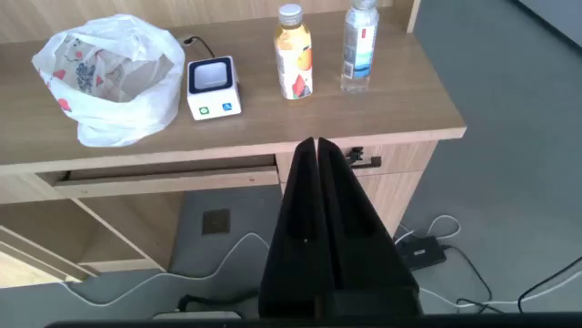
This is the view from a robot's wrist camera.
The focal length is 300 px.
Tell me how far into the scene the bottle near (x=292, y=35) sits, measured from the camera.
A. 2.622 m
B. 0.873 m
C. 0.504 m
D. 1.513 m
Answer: C
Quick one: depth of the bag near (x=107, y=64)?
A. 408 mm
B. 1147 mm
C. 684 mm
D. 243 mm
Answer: C
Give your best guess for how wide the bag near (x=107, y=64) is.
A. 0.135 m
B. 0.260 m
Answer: B
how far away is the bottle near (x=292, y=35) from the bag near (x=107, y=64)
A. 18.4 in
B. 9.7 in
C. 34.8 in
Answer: A
